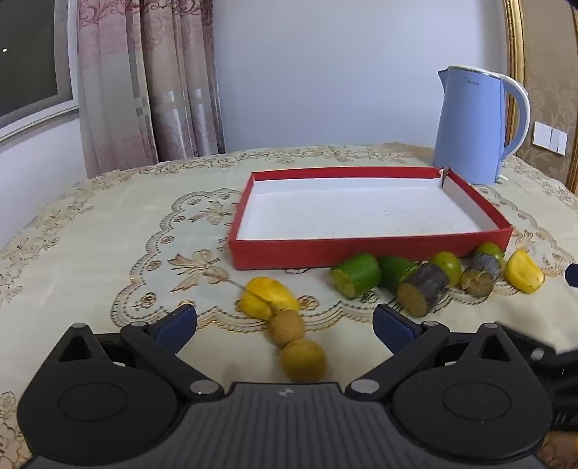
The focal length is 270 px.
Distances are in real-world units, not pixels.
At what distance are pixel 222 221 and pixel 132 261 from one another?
0.415 ft

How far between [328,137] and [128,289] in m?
1.11

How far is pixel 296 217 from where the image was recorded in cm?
34.4

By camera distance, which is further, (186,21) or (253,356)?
(186,21)

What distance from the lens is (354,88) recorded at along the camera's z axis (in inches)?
40.10

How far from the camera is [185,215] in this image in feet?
1.23

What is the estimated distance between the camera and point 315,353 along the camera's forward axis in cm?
16.1

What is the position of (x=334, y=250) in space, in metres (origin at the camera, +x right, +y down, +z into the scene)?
(0.041, 0.015, 0.246)

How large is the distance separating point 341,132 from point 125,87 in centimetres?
89.3

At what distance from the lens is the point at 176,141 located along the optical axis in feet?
2.87

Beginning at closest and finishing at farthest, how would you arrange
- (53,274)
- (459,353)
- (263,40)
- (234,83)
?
(459,353), (53,274), (263,40), (234,83)

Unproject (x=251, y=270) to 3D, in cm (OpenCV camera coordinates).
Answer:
(-3.7, 3.5, 26.4)

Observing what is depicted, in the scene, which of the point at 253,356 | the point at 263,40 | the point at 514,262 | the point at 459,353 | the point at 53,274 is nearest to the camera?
the point at 459,353

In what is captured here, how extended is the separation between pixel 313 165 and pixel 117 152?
65.4cm

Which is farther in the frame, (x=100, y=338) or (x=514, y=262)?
(x=514, y=262)

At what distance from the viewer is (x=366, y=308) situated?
0.713 feet

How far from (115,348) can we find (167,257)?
0.22 m

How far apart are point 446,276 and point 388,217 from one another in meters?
0.15

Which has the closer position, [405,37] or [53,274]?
[53,274]

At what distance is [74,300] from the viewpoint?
0.746 feet

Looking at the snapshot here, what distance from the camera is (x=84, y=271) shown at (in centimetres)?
27.0

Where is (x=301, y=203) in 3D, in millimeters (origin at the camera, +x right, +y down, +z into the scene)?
(17, -42, 375)

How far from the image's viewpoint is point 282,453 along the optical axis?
0.130 feet
